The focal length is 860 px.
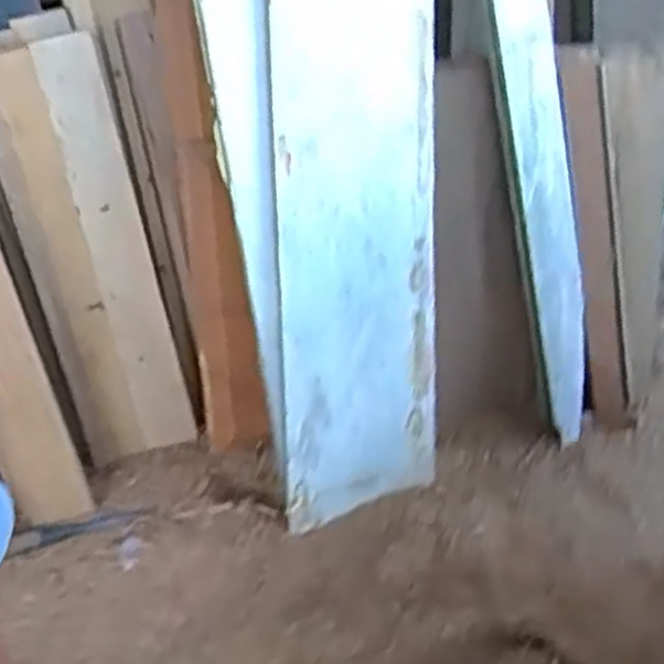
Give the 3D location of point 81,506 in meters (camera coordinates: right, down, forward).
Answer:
(-0.434, 0.301, 1.501)

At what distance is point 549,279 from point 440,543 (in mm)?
500

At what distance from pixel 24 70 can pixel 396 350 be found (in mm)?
757

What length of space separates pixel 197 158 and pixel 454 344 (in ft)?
2.332

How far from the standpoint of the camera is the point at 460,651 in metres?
1.425

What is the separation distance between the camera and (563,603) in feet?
4.894

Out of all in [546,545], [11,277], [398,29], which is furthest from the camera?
[546,545]

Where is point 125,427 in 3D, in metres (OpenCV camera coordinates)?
(-0.375, 0.172, 1.564)

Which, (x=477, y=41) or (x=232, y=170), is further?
(x=477, y=41)

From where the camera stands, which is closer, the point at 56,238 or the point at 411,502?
the point at 56,238

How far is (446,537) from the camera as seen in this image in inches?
60.25

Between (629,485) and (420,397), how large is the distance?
1.456ft

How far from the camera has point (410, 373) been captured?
1.508m

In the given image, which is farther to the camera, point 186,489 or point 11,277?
point 186,489

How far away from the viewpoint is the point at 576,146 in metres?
1.549

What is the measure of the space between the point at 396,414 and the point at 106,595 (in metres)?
0.564

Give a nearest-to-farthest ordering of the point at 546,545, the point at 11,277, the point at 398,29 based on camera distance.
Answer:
the point at 398,29
the point at 11,277
the point at 546,545

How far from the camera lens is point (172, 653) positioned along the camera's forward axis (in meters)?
1.366

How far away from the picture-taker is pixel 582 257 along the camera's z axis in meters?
1.629

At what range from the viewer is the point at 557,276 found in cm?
154.5

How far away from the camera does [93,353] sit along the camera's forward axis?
1490mm

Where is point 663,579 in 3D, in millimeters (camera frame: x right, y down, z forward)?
(556, 413, 1497)

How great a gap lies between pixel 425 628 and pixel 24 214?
93.8cm
